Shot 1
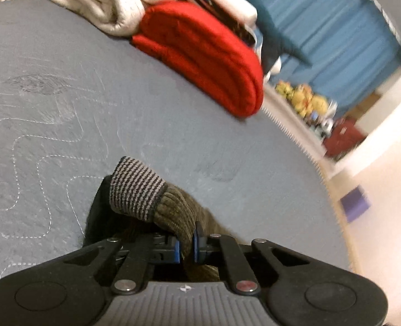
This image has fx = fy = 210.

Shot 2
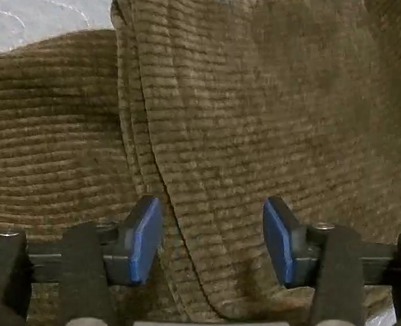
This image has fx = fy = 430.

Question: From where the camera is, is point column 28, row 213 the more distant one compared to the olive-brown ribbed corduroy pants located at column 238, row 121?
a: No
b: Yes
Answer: a

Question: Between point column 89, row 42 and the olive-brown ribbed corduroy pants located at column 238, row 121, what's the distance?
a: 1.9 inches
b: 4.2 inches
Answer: b

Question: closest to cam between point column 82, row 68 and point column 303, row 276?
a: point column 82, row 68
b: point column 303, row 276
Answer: b

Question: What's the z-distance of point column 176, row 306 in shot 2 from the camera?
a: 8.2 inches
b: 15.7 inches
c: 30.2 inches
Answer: a

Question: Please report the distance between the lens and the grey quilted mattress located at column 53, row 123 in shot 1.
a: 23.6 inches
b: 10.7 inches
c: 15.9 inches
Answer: b

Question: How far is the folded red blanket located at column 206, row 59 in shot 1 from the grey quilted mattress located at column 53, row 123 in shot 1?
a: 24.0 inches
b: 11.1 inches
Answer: a

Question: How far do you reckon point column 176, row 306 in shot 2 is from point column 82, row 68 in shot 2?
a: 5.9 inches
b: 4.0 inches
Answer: a

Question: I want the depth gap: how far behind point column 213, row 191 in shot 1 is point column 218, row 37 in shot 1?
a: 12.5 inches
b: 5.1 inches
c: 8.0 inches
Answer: c

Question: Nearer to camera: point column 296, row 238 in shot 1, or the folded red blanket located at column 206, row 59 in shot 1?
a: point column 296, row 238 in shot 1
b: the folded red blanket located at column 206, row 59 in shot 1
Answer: a

